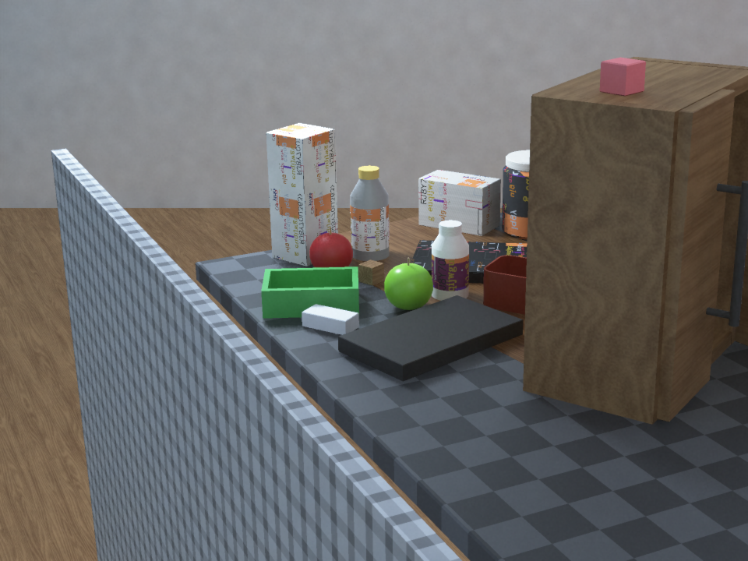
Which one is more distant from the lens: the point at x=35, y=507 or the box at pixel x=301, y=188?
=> point at x=35, y=507
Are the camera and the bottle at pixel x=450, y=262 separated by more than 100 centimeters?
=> Yes.
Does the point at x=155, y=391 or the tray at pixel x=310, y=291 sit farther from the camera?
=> tray at pixel x=310, y=291
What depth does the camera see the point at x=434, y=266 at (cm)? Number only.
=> 160
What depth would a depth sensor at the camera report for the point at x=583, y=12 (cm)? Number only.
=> 492
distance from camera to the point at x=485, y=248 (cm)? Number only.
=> 175
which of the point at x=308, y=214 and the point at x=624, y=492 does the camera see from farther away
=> point at x=308, y=214
